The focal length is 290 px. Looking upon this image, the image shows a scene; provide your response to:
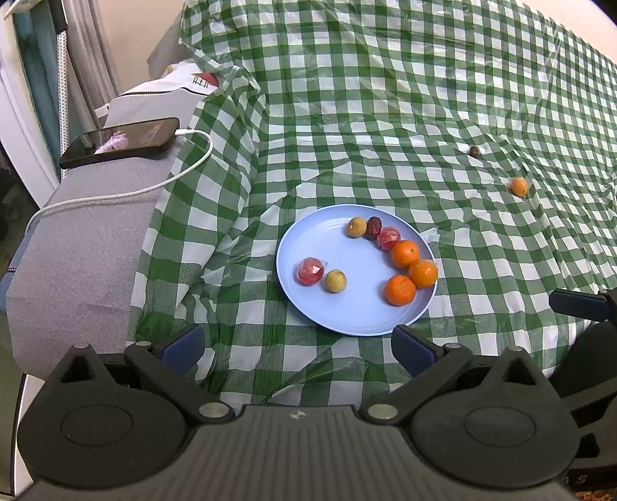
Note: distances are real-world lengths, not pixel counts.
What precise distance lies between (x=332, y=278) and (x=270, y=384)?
0.138 metres

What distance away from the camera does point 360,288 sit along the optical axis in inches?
13.36

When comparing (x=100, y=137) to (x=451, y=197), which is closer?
(x=100, y=137)

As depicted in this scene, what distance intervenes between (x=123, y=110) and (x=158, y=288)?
0.345 metres

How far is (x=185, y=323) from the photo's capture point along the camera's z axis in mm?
223

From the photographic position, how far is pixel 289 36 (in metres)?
0.500

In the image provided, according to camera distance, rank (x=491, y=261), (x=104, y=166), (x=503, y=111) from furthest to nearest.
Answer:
(x=503, y=111) → (x=491, y=261) → (x=104, y=166)

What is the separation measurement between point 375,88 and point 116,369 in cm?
68.9

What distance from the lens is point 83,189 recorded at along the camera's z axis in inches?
9.24

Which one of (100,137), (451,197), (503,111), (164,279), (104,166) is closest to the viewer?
(164,279)

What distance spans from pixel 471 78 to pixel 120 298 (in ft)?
2.733

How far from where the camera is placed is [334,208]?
0.398 m

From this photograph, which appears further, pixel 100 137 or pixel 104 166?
pixel 100 137

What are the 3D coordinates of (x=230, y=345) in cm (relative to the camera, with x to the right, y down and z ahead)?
(-7.5, 9.5, 29.2)

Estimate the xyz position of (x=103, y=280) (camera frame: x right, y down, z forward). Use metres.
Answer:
(-0.155, 0.019, 0.188)

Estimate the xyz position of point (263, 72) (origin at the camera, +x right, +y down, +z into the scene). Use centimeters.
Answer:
(-8.1, -41.4, 54.7)

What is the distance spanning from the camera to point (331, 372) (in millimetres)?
267

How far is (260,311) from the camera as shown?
322mm

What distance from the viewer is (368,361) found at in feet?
0.927

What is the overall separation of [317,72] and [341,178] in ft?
0.963

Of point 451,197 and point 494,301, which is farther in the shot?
point 451,197

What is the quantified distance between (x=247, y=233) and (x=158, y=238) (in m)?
0.157

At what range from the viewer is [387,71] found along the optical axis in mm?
531
